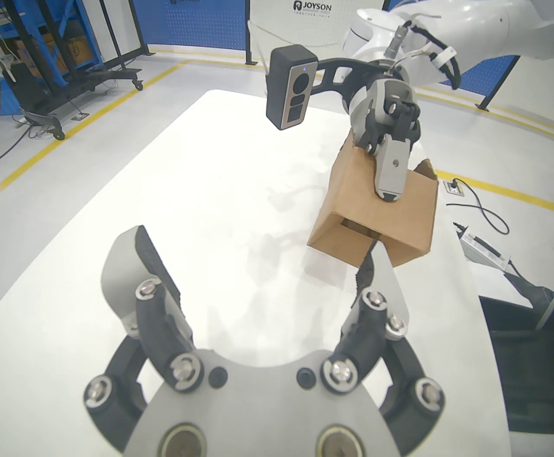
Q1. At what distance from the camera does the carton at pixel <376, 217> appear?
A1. Depth: 160 mm.

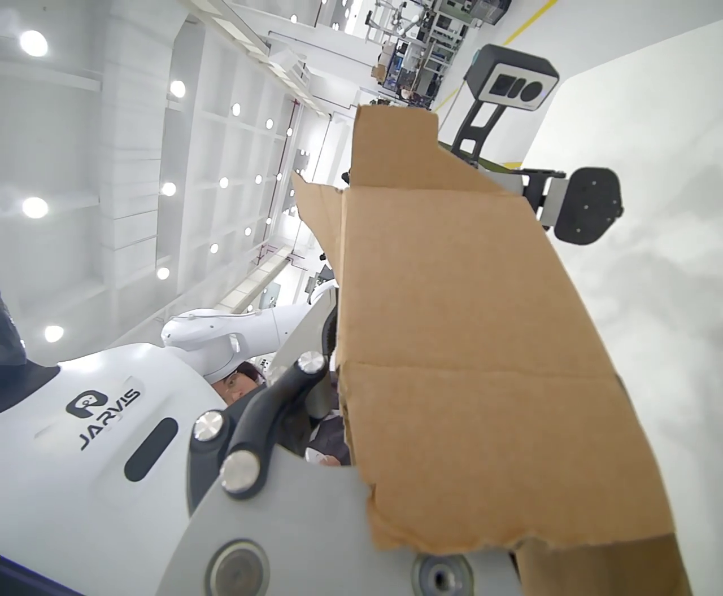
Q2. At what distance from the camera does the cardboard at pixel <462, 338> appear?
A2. Depth: 74 mm.

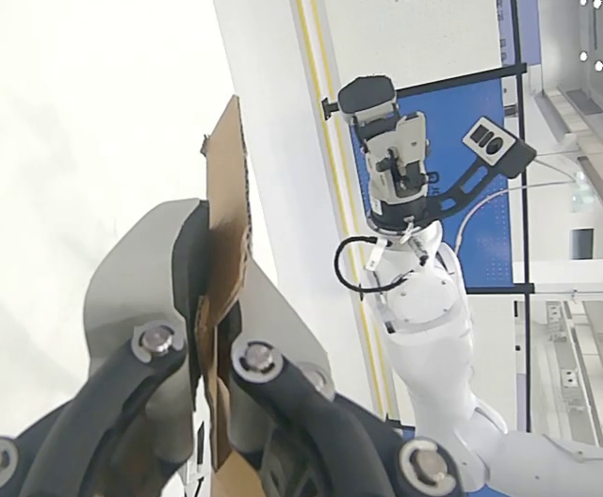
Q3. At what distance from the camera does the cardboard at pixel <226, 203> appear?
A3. Depth: 117 mm.

